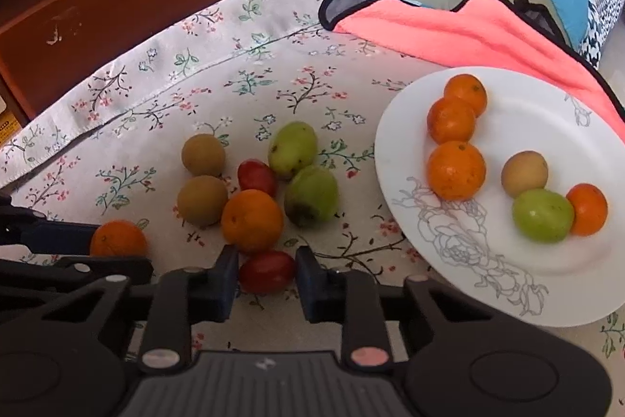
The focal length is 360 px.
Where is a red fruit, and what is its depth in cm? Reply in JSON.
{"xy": [267, 270], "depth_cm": 15.5}
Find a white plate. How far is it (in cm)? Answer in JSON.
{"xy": [507, 279], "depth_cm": 13.3}
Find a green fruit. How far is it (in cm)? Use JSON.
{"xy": [541, 214], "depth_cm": 14.0}
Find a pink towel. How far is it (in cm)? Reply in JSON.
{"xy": [460, 36], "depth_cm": 25.8}
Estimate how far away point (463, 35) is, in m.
0.26
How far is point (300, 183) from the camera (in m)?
0.18
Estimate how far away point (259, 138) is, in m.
0.24
